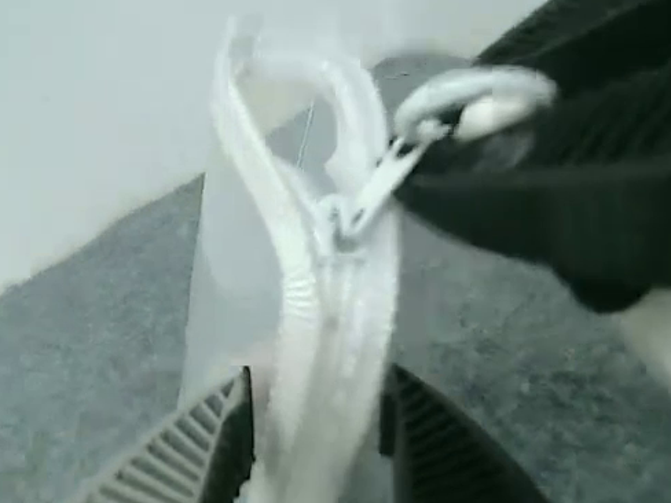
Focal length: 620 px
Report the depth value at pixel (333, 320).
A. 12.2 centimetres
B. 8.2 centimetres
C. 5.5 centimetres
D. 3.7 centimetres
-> A
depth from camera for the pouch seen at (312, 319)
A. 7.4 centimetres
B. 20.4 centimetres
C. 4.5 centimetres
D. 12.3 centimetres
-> D
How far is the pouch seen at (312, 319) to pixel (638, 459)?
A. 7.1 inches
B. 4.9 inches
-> A
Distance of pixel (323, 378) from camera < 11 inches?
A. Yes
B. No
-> A
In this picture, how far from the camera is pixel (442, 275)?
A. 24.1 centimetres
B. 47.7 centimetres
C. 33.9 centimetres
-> C
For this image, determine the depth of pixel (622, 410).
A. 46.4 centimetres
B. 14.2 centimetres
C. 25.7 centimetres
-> C
